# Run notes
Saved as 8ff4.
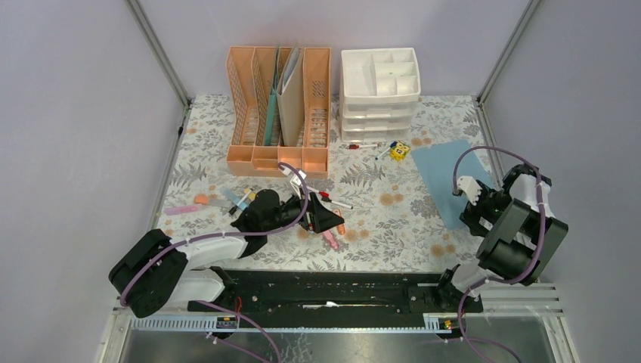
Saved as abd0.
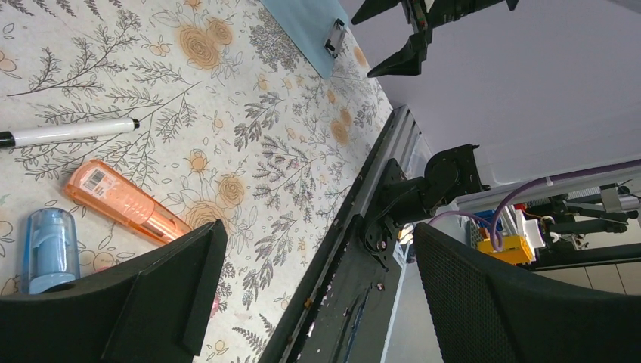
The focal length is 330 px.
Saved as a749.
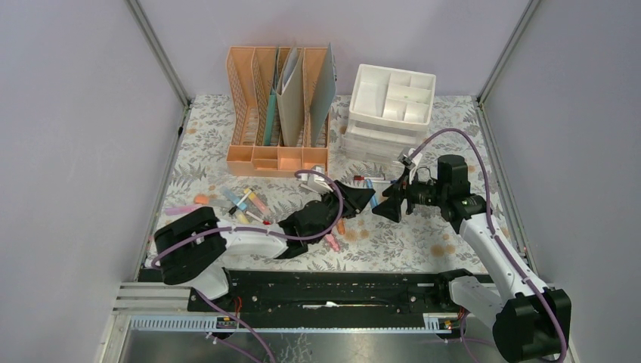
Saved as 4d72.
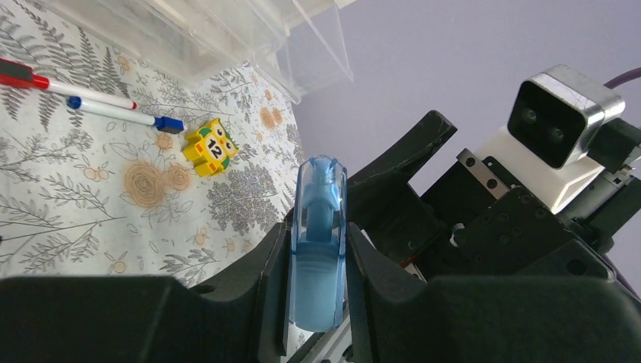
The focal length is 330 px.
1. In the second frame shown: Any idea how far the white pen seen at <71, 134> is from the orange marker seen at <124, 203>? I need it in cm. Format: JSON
{"answer_cm": 5.2}
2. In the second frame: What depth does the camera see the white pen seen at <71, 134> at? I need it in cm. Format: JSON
{"answer_cm": 19.9}
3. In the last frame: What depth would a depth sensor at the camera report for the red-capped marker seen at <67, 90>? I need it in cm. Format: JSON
{"answer_cm": 24.8}
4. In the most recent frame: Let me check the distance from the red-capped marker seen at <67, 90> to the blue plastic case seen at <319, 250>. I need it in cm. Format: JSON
{"answer_cm": 24.6}
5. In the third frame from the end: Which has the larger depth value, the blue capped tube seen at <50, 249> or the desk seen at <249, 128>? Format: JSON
{"answer": "desk"}
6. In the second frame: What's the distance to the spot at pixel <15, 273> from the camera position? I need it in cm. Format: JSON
{"answer_cm": 16.8}
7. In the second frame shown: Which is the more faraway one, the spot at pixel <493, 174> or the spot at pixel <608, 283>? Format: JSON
{"answer": "spot at pixel <608, 283>"}
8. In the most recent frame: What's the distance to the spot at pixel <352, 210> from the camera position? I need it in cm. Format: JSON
{"answer_cm": 21.5}
